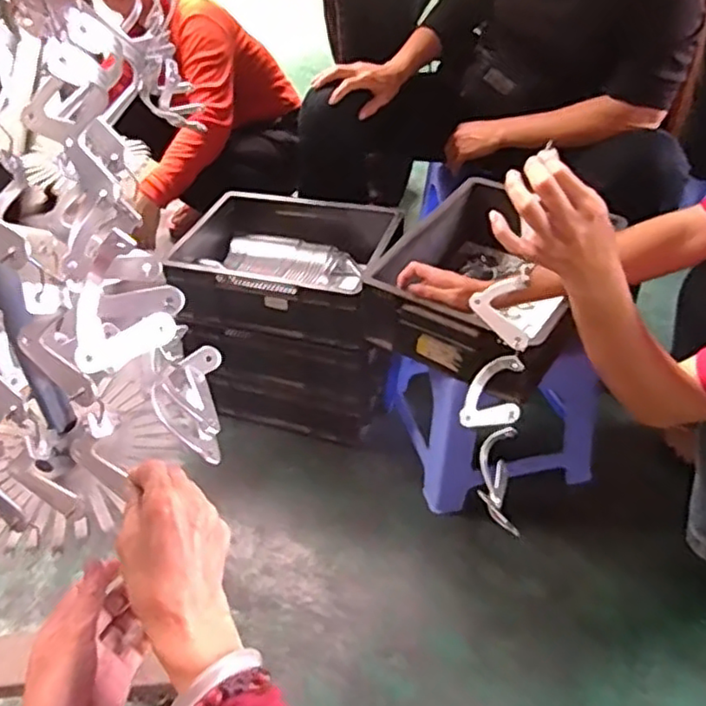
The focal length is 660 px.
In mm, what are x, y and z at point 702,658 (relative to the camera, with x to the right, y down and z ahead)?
(432, 380, 911)

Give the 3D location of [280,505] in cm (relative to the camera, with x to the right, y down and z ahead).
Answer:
(-12.1, 24.5, 109.0)

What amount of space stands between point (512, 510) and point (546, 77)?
68.7 cm

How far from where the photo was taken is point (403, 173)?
148.9 cm

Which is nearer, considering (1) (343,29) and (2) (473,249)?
(2) (473,249)

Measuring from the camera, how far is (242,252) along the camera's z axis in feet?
3.814

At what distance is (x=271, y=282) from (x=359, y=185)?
0.521 meters

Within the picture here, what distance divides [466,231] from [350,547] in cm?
53.6

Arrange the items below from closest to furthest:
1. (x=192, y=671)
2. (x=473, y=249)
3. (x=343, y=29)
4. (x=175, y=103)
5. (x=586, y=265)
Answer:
(x=192, y=671) → (x=586, y=265) → (x=175, y=103) → (x=473, y=249) → (x=343, y=29)

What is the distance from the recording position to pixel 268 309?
101.9 centimetres

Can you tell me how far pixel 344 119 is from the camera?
1.357 m

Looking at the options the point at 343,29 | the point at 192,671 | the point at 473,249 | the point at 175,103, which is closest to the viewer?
the point at 192,671

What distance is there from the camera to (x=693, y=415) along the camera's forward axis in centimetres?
72.0

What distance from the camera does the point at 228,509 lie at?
1.103m

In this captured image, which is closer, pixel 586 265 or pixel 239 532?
pixel 586 265

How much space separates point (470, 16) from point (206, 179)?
607 mm

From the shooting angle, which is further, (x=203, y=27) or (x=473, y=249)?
(x=203, y=27)

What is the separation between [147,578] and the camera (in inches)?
16.33

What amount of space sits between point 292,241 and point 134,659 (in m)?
0.812

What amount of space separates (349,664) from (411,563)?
0.178 m

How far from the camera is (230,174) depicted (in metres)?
1.377

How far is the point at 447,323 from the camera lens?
0.867 metres

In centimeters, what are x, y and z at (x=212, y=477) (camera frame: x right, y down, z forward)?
(-24.7, 21.3, 114.6)
